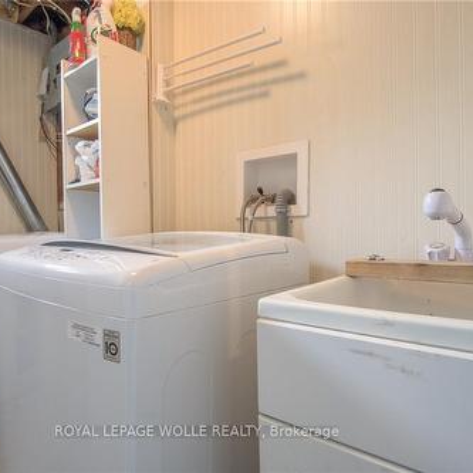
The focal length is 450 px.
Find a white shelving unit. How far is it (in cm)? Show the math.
Pixel: (115, 144)
Edge pixels: (107, 236), (108, 39)
Apparent size = √((108 − 107)² + (236 − 39)²) = 197 px
Physical size ≈ 78.4 cm
Distance = focal length × physical size / apparent size = 450 × 78.4 / 197 = 179.1 cm
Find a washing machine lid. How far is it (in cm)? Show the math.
Pixel: (203, 246)
Edge pixels: (102, 243), (286, 247)
Apparent size = √((286 − 102)² + (247 − 243)²) = 184 px
Physical size ≈ 51.8 cm
Distance = focal length × physical size / apparent size = 450 × 51.8 / 184 = 126.7 cm
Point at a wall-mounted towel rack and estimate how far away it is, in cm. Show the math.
Pixel: (174, 73)
Edge pixels: (156, 85), (280, 37)
Apparent size = √((280 − 156)² + (85 − 37)²) = 133 px
Physical size ≈ 56.4 cm
Distance = focal length × physical size / apparent size = 450 × 56.4 / 133 = 190.8 cm
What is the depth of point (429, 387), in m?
0.815
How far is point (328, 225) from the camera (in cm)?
152.1
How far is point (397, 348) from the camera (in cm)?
84.1
